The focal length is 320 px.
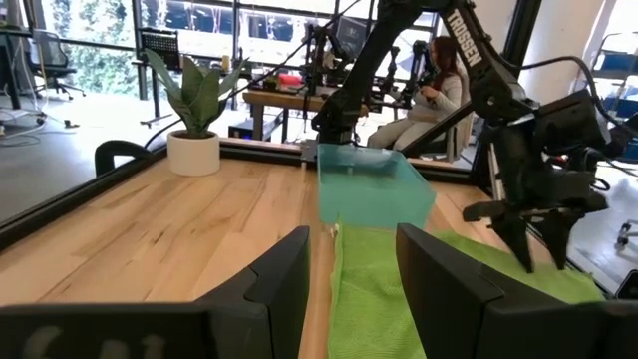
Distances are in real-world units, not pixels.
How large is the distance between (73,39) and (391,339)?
5.209m

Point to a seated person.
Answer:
[438,90]

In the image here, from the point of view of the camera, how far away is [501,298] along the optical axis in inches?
2.32

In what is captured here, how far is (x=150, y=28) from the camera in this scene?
3.672m

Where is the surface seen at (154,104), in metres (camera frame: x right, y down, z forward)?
(-2.259, -1.058, 4.317)

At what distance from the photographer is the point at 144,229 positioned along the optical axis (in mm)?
441

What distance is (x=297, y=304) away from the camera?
82 millimetres

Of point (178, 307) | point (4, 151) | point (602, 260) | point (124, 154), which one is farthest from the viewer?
point (4, 151)

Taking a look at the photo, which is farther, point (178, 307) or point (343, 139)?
point (343, 139)

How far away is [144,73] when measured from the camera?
417.3cm

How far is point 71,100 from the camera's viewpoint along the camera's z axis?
170.39 inches

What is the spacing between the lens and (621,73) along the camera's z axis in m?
3.081

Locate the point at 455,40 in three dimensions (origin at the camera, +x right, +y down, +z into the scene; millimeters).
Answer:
(210, -225, 506)

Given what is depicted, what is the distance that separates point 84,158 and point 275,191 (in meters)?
3.041

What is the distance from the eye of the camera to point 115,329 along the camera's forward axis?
0.036 metres

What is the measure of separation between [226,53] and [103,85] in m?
1.870

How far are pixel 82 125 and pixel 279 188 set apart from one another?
4.159 metres
